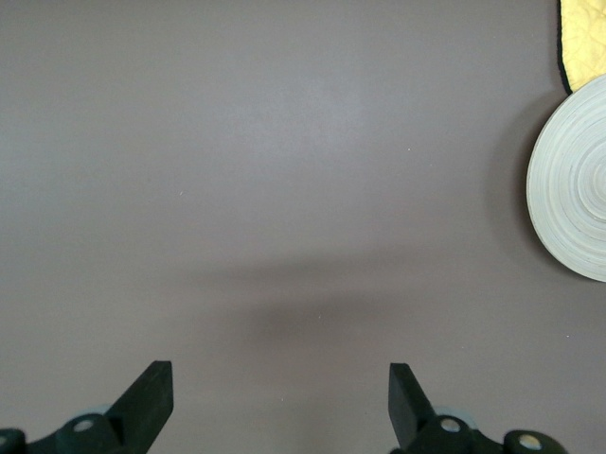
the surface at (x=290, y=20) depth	51 cm
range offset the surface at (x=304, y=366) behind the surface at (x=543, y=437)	48 cm
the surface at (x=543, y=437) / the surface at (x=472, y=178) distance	50 cm
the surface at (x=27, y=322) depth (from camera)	57 cm
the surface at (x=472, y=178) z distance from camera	54 cm
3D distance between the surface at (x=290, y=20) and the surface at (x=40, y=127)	39 cm
